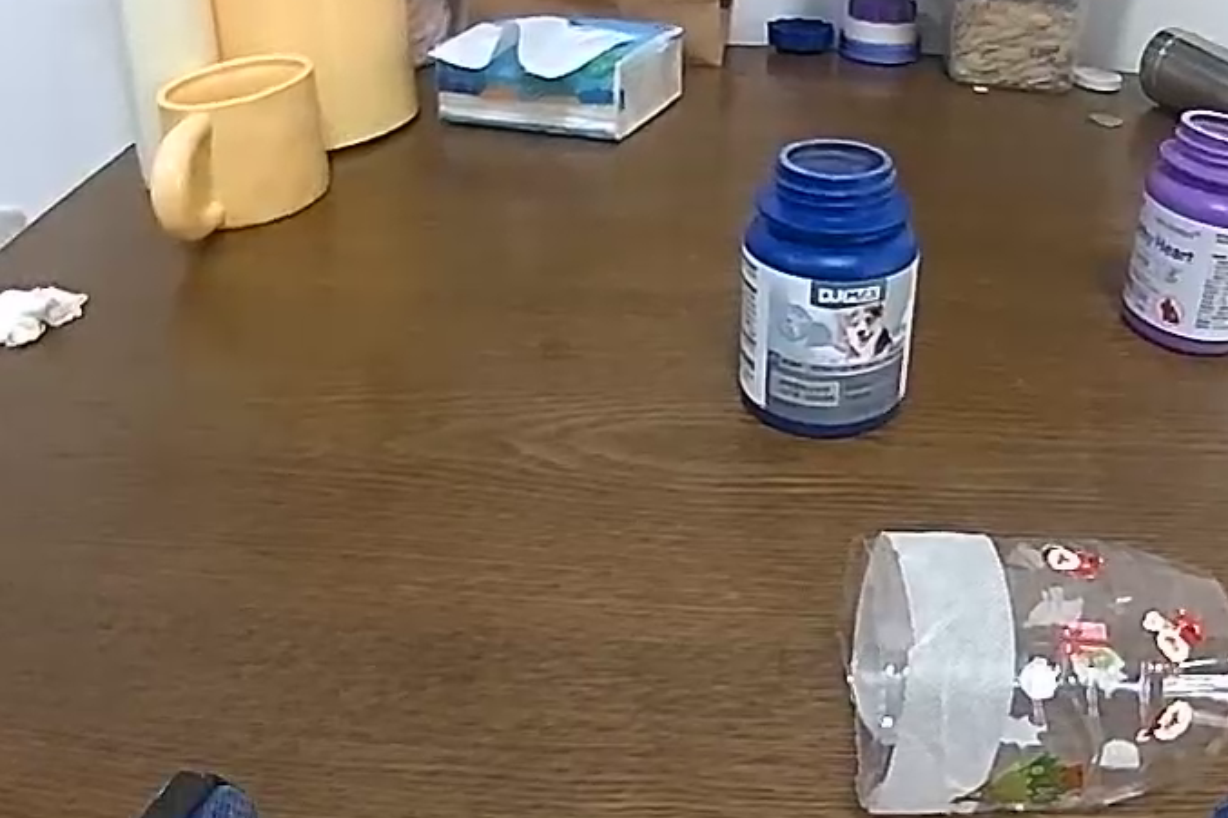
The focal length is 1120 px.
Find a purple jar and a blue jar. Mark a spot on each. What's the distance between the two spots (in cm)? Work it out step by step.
Purple jar: at (1199, 236), depth ≈ 43.4 cm
Blue jar: at (826, 285), depth ≈ 37.2 cm
Difference across the image ≈ 16.9 cm
Depth difference = 43.4 - 37.2 = 6.2 cm
Straight-line distance = √(difference across the image² + depth difference²) = √(16.9² + 6.2²) = 18.0 cm
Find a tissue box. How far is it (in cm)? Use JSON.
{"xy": [555, 73], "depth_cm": 62.0}
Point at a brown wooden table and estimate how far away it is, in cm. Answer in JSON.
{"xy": [374, 541], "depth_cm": 36.0}
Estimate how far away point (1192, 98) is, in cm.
71.4
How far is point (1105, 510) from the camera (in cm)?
37.8
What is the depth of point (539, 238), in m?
0.55
